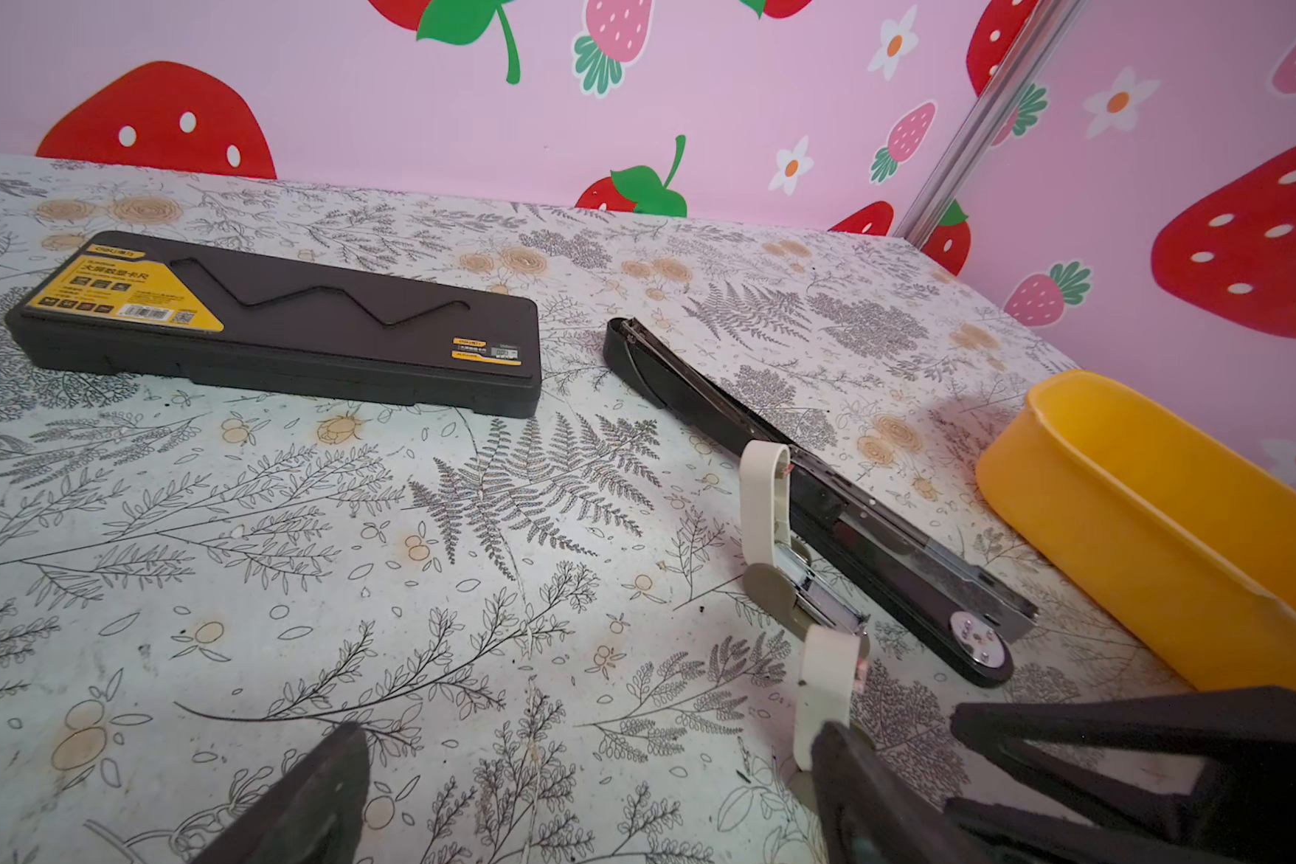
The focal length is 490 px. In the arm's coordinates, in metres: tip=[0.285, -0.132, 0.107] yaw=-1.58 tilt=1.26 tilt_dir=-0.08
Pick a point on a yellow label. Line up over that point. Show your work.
Yellow label: at (120, 290)
Going straight down, the gripper lands at: (530, 856)
Error right in the image ≈ -0.228 m
Error up in the image ≈ 0.208 m
Image right, in the arm's axes = (cos(yaw), sin(yaw)) = (cos(-1.58), sin(-1.58)) = (-0.009, -1.000)
Image up, in the arm's axes = (-sin(yaw), cos(yaw)) = (1.000, -0.009)
Move = error right × image right + error up × image up = -0.228 × (-0.009, -1.000) + 0.208 × (1.000, -0.009) = (0.210, 0.226) m
Goal = tip + move = (0.285, -0.132) + (0.210, 0.226) = (0.495, 0.094) m
Distance to move = √(0.210² + 0.226²) = 0.309 m
Lined up before the move (within 0.02 m)? 0.309 ≥ 0.02, so no
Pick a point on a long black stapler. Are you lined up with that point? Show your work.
Long black stapler: at (956, 606)
Going straight down, the gripper lands at: (530, 856)
Error right in the image ≈ 0.220 m
Error up in the image ≈ 0.103 m
Image right, in the arm's axes = (cos(yaw), sin(yaw)) = (cos(-1.58), sin(-1.58)) = (-0.009, -1.000)
Image up, in the arm's axes = (-sin(yaw), cos(yaw)) = (1.000, -0.009)
Move = error right × image right + error up × image up = 0.220 × (-0.009, -1.000) + 0.103 × (1.000, -0.009) = (0.101, -0.221) m
Goal = tip + move = (0.285, -0.132) + (0.101, -0.221) = (0.386, -0.353) m
Distance to move = √(0.101² + (-0.221)²) = 0.243 m
Lined up (within 0.02 m)? 0.243 ≥ 0.02, so no
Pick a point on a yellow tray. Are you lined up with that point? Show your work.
Yellow tray: at (1177, 533)
Going straight down, the gripper lands at: (530, 856)
Error right in the image ≈ 0.324 m
Error up in the image ≈ 0.124 m
Image right, in the arm's axes = (cos(yaw), sin(yaw)) = (cos(-1.58), sin(-1.58)) = (-0.009, -1.000)
Image up, in the arm's axes = (-sin(yaw), cos(yaw)) = (1.000, -0.009)
Move = error right × image right + error up × image up = 0.324 × (-0.009, -1.000) + 0.124 × (1.000, -0.009) = (0.121, -0.325) m
Goal = tip + move = (0.285, -0.132) + (0.121, -0.325) = (0.406, -0.457) m
Distance to move = √(0.121² + (-0.325)²) = 0.347 m
Lined up (within 0.02 m)? 0.347 ≥ 0.02, so no
